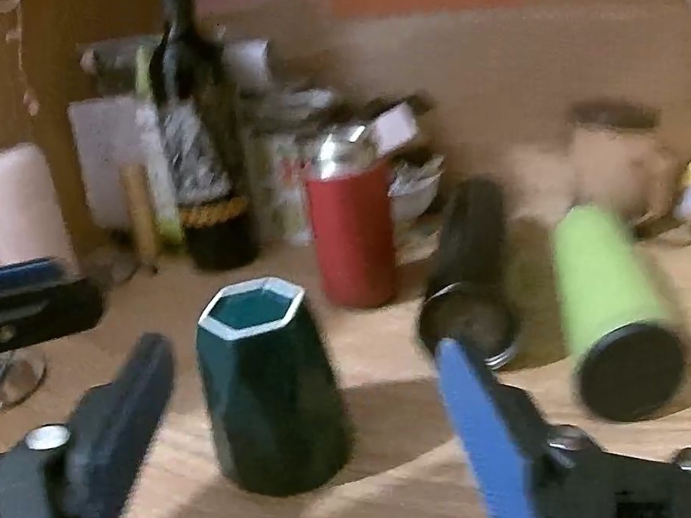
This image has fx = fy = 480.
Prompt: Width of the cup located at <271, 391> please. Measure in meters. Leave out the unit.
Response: 0.06

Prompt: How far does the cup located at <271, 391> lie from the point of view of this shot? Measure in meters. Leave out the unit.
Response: 0.19

